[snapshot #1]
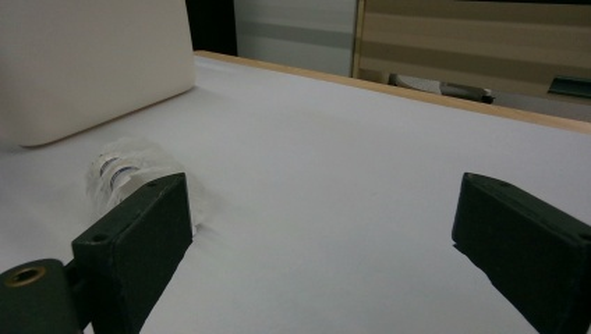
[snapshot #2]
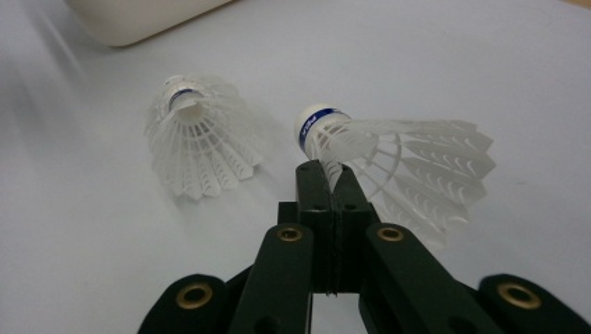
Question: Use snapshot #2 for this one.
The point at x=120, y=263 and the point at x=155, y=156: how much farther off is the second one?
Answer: Approximately 3.6 centimetres

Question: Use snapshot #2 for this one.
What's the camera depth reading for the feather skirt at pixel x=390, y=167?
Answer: Approximately 12.1 centimetres

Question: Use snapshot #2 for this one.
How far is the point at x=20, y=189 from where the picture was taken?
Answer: Approximately 20.4 centimetres

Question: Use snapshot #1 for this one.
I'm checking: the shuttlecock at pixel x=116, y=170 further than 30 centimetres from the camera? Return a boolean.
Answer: False

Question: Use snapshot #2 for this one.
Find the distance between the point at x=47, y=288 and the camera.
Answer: Approximately 16.2 centimetres

